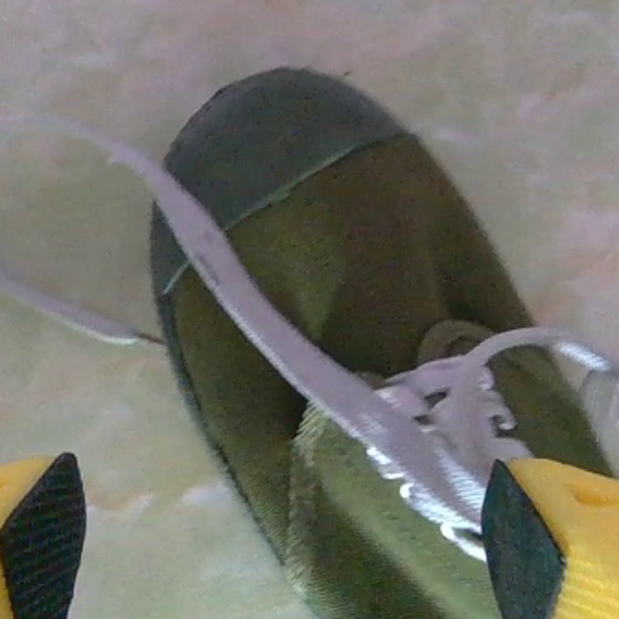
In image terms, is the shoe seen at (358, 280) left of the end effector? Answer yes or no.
No.
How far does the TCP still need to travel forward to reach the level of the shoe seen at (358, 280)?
9.6 centimeters from the fingertips.
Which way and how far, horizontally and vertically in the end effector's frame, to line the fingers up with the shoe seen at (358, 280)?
Move 2.0 centimeters right and 3.8 centimeters down.
